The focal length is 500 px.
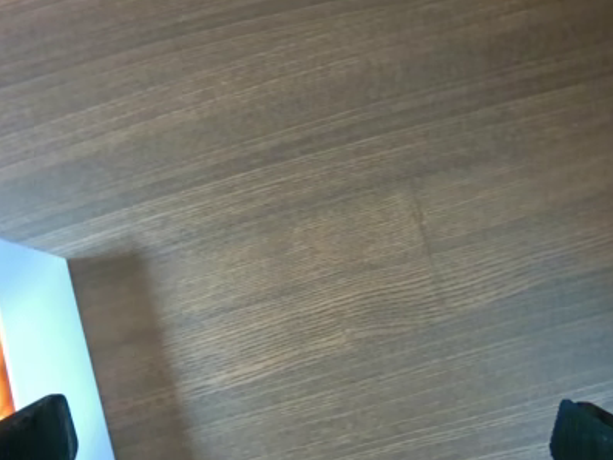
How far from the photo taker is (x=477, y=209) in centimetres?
37.0

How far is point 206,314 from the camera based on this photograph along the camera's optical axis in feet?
1.206

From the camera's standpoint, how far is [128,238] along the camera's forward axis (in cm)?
38.6

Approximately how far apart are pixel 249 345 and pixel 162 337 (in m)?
0.064

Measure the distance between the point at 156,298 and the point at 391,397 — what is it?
18.4 cm

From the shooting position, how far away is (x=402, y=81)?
39.9cm

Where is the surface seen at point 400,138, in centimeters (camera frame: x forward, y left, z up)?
(38.8, -7.4, 7.1)

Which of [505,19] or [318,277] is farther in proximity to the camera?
[505,19]

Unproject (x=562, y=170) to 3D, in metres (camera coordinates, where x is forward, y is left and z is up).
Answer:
(0.372, -0.195, 0.045)

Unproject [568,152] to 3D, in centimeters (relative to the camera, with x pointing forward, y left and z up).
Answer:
(37.5, -20.1, 6.0)

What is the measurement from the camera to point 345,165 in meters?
0.386

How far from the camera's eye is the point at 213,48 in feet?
1.375

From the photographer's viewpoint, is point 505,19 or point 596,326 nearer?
point 596,326

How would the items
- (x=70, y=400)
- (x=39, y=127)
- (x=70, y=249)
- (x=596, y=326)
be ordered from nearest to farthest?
(x=70, y=400), (x=596, y=326), (x=70, y=249), (x=39, y=127)

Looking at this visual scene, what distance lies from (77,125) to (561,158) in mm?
382

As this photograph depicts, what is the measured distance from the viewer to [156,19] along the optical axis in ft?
1.411

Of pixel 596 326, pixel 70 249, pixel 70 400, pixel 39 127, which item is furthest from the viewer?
pixel 39 127

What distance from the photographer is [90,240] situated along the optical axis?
388mm

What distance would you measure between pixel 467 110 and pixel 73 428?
0.364m

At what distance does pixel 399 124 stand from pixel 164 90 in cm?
19.2

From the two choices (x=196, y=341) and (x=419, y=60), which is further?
(x=419, y=60)

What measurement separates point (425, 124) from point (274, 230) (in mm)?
144

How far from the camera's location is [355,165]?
385mm
